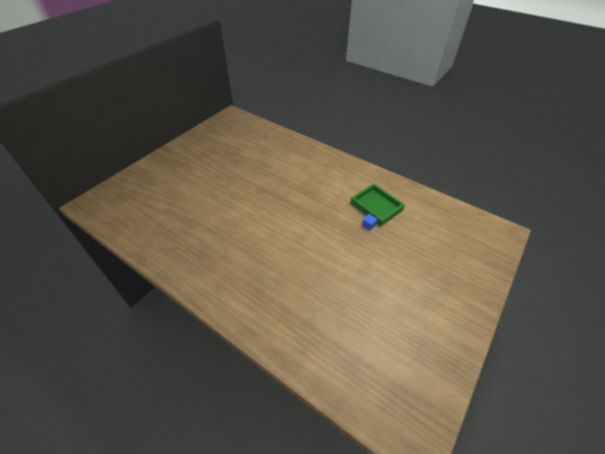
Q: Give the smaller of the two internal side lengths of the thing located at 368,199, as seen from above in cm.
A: About 8.7 centimeters.
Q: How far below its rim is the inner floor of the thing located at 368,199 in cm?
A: About 1.9 centimeters.
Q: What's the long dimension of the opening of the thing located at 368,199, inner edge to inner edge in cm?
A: About 10.8 centimeters.
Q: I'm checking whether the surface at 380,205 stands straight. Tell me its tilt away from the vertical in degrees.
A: About 90°.
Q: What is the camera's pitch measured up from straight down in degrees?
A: About 41°.
